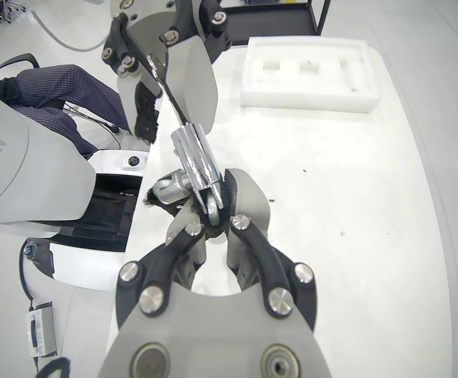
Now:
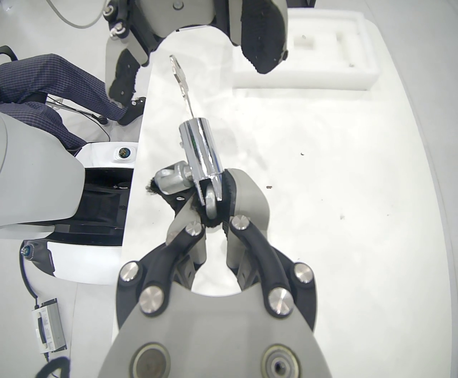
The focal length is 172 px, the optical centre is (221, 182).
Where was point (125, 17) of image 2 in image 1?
moved
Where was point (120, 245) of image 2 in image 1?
[123, 251]
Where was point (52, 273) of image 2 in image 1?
[51, 275]
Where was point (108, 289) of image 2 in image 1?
[104, 295]
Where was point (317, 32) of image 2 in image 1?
[322, 58]
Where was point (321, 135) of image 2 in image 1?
[323, 154]
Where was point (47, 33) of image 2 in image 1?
[68, 44]
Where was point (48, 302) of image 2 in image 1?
[42, 305]
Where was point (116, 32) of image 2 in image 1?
moved
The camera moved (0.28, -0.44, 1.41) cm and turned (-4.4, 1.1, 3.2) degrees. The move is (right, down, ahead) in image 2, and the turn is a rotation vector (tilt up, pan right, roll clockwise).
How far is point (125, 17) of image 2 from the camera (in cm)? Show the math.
In image 1: it moved, so can't triangulate
Depth by eye ≈ 11.1 cm
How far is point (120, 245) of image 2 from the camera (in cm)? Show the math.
In image 1: (123, 251)
Lens distortion: small
Without the rotation = (123, 251) rotated by (4.4, -1.1, -3.2) degrees = (125, 242)
Disparity in x = 125 − 120 = 5 px, too small to triangulate
Depth by eye ≈ 62.2 cm
